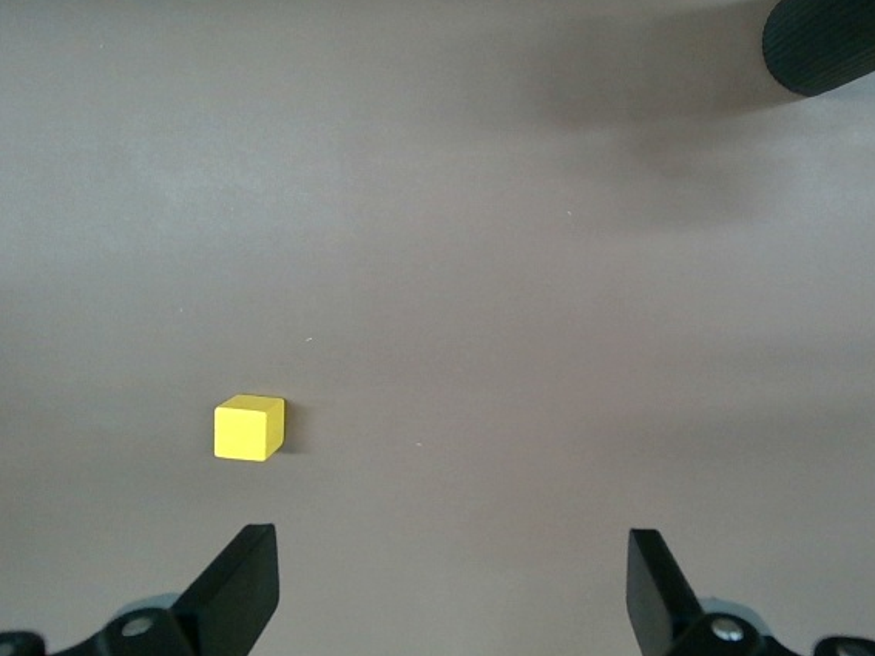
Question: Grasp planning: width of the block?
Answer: 6.2 cm

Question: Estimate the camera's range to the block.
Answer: 55.2 cm

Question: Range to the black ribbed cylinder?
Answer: 38.9 cm

